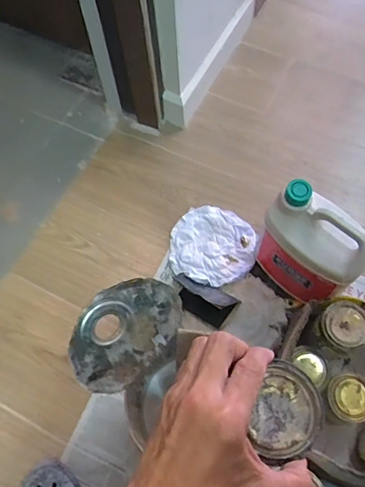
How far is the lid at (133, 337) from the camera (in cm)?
53.0
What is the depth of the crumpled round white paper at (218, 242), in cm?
85.3
